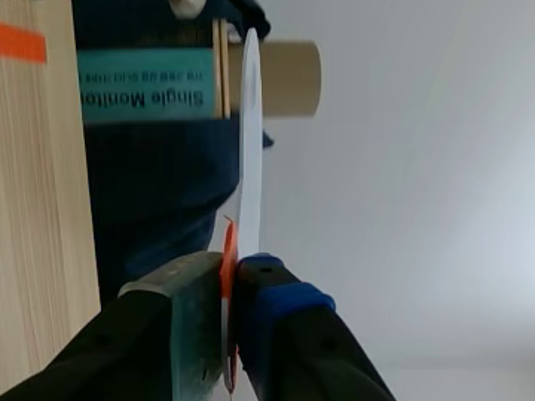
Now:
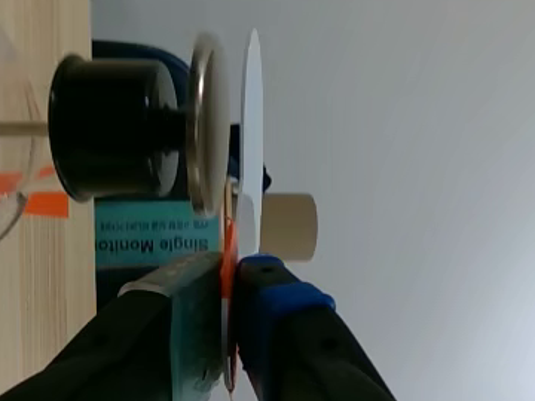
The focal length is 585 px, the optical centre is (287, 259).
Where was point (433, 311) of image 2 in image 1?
[438, 175]
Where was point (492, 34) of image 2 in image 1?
out of view
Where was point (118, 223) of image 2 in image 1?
[105, 74]
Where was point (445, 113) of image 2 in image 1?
out of view
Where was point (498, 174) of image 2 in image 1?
[518, 26]
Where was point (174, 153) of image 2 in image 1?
out of view
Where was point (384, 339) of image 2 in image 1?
[387, 204]
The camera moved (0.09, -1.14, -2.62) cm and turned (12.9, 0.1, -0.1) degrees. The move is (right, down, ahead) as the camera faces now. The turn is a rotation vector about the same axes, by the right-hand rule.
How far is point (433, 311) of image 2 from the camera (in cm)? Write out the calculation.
Match in image 1: (438, 175)
Lens distortion: small
With the camera's turn undone = (438, 175) rotated by (-12.9, -0.1, 0.1) degrees = (436, 308)
Parallax in x = 436 − 433 = 3 px, too small to triangulate
Estimated depth ≈ 138.8 cm
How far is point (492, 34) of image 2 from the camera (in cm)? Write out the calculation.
Match in image 1: out of view, so can't triangulate
Estimated depth ≈ 90.1 cm
